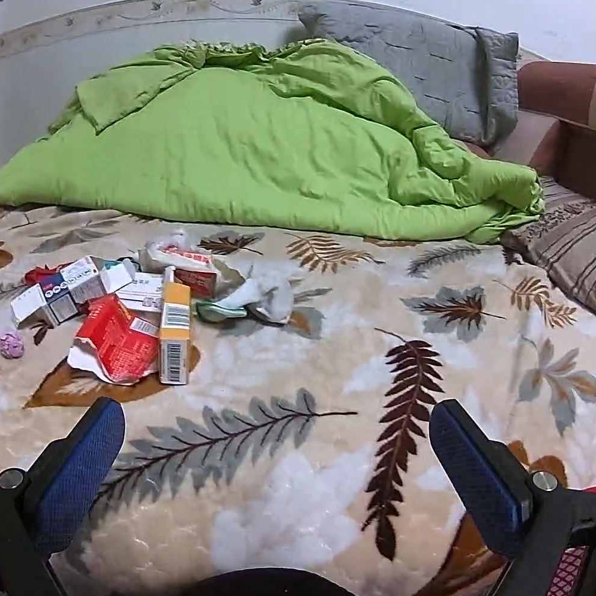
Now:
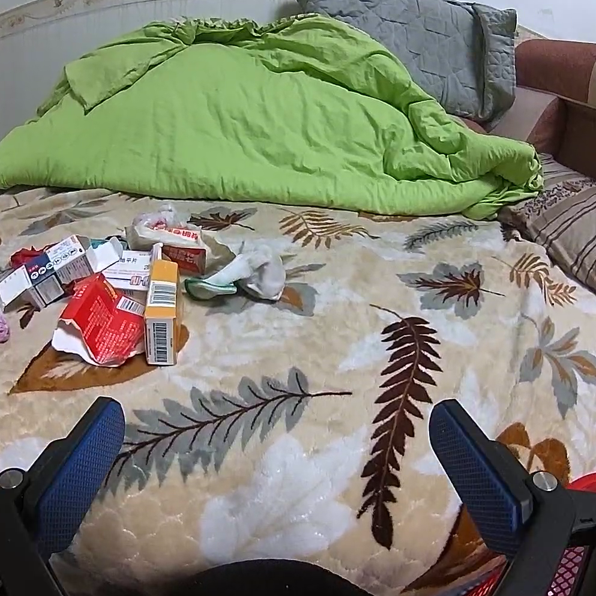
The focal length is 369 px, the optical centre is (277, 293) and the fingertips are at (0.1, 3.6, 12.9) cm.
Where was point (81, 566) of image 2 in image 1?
[93, 575]
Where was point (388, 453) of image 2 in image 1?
[391, 470]
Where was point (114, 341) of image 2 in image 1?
[128, 360]
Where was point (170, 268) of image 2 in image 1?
[183, 291]
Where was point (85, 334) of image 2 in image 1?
[100, 352]
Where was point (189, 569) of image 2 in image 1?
[198, 577]
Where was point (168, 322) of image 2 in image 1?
[182, 344]
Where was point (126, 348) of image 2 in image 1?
[140, 367]
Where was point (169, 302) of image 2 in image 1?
[183, 324]
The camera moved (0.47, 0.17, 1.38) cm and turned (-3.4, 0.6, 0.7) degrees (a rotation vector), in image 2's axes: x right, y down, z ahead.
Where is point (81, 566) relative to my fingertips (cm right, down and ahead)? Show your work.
Match in image 1: (93, 575)
Lens distortion: too large to triangulate
Depth by eye ≈ 15.8 cm
Right of the camera ≈ -12.2 cm
Down from the camera ≈ 17.0 cm
Offset = (right, down, depth) - fingertips = (-12.2, 17.0, 15.8) - (0.1, 3.6, 12.9) = (-12.3, 13.4, 2.9) cm
Between the fingers? no
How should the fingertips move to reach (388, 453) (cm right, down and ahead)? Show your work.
Match in image 1: (391, 470)
Lens distortion: too large to triangulate
Depth by eye ≈ 23.0 cm
Right of the camera ≈ 7.6 cm
Down from the camera ≈ 11.0 cm
Offset = (right, down, depth) - fingertips = (7.6, 11.0, 23.0) - (0.1, 3.6, 12.9) = (7.5, 7.4, 10.1) cm
Between the fingers? no
